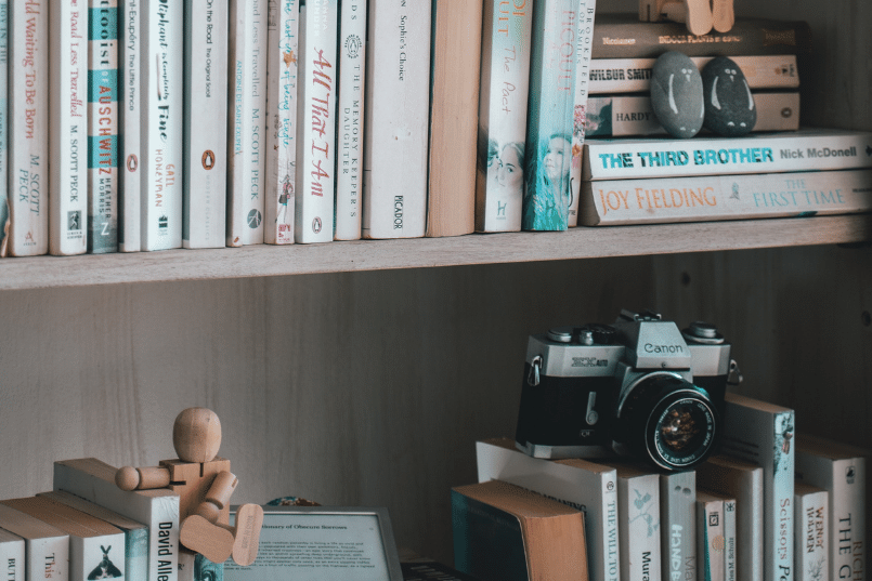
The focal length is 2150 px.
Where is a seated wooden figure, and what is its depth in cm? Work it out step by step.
Position in the image: (202, 491)
Opposite edges: (172, 425), (241, 565)
Apparent size = √((241 - 172)² + (565 - 425)²) = 156 px
Real size ≈ 9.1 cm
Distance = focal length × real size / apparent size = 2150 × 9.1 / 156 = 125.4 cm
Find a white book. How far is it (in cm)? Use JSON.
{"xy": [64, 45], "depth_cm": 124.5}
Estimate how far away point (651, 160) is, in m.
1.375
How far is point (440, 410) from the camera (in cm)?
158.6
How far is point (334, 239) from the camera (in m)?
1.313
